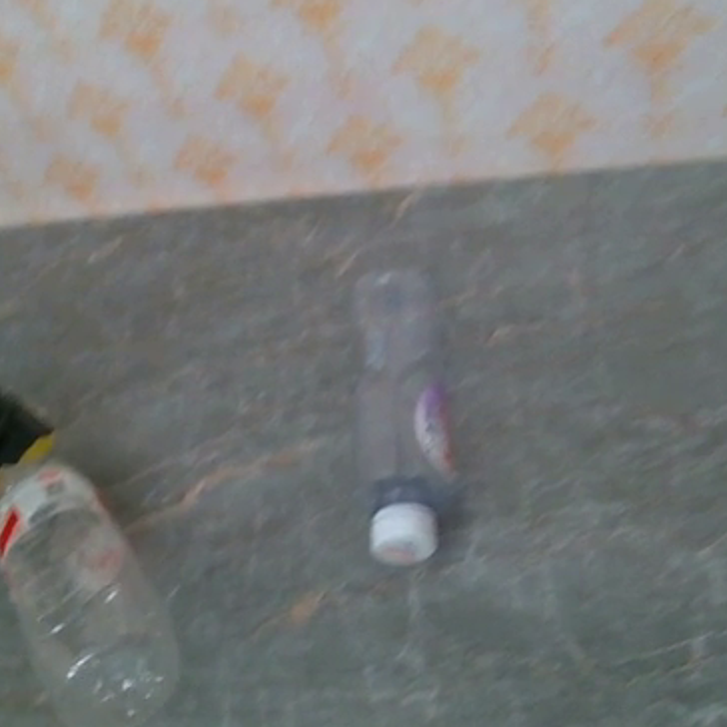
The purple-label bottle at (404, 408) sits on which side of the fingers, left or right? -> right
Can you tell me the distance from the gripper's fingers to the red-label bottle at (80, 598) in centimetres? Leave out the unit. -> 38.0
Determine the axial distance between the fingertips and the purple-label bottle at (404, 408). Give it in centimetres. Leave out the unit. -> 29.9
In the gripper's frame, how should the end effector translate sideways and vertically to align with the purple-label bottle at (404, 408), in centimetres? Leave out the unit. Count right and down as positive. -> [3.0, 13.5]
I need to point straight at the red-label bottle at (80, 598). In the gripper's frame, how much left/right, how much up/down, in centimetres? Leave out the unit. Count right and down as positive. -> [-14.8, 23.3]
